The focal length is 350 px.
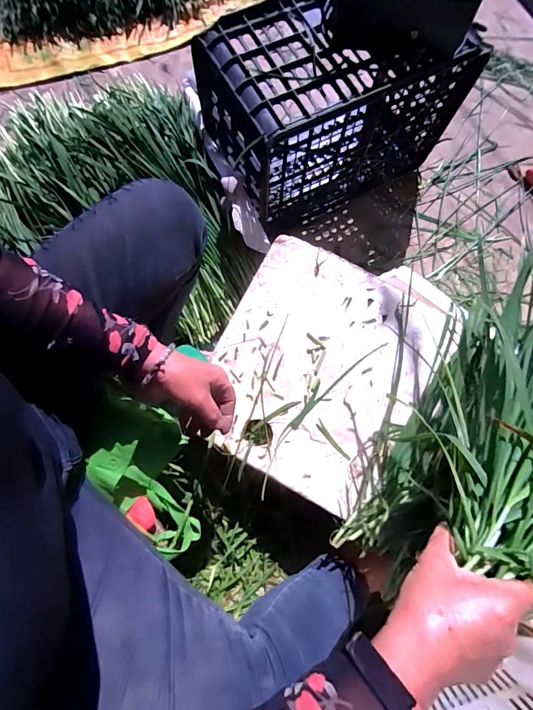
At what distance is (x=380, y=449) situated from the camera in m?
0.541

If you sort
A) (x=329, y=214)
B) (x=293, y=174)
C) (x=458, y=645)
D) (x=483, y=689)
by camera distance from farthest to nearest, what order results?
(x=329, y=214) → (x=293, y=174) → (x=483, y=689) → (x=458, y=645)

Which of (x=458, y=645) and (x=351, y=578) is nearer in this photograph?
(x=458, y=645)

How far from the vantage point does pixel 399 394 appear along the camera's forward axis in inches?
21.80

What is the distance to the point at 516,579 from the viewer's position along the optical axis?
295 mm

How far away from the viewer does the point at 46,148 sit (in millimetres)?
637

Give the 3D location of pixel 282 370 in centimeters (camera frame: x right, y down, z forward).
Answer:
(2.6, 2.3, 57.0)

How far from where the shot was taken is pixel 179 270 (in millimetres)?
433

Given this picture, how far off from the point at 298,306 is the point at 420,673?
0.438 m

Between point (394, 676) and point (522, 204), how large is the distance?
102.1 cm

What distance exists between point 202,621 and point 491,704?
375mm

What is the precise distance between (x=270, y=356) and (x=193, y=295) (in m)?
0.249

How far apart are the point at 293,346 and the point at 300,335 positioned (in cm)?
2.1

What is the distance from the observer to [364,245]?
84.8 cm

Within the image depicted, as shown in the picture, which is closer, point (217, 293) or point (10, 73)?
point (217, 293)

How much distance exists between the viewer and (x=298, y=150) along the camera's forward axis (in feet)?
1.926

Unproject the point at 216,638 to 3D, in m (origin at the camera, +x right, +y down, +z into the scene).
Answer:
(-0.051, 0.289, 0.382)

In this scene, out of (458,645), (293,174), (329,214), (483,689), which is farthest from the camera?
(329,214)

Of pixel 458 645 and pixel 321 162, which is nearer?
pixel 458 645

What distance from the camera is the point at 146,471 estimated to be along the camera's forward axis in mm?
506

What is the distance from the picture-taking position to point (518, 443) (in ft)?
1.064

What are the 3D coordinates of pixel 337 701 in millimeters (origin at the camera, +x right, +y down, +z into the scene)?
(49, 238, 258)

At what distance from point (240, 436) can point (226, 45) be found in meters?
0.654
